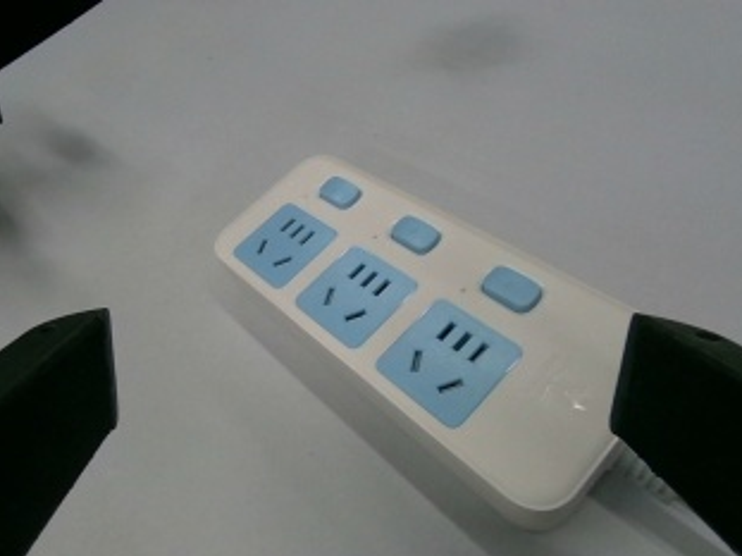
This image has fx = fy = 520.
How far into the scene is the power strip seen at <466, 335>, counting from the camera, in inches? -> About 6.6 inches
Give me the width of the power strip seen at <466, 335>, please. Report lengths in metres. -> About 0.073 metres
